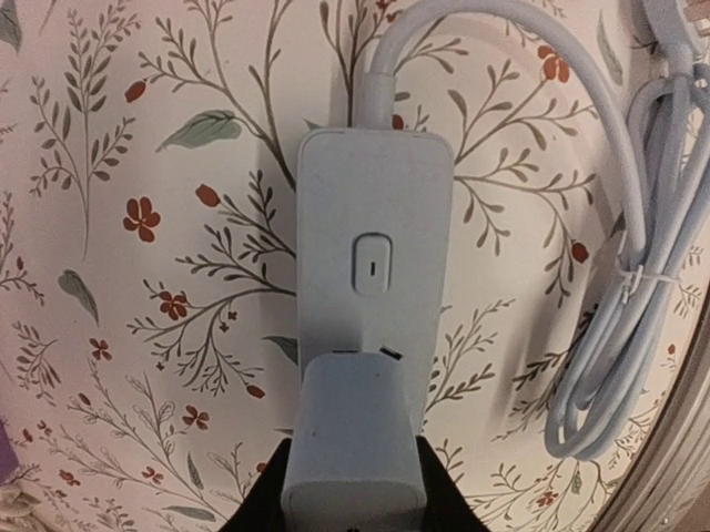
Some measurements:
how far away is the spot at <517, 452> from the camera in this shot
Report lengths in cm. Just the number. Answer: 17
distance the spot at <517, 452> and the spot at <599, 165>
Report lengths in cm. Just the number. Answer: 15
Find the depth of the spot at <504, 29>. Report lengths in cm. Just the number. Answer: 11
